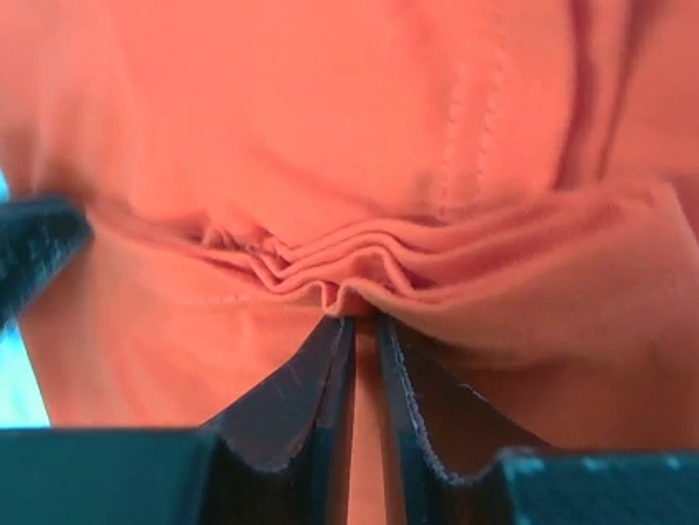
the surface at <110, 73> vs the surface at <686, 184> depth delta: 7.0 cm
the surface at <308, 244> vs the surface at <681, 30> depth delta: 4.7 cm
the surface at <294, 279> vs the surface at <560, 101> depth delta: 4.0 cm
camera depth of the surface at <661, 391>: 11.0 cm
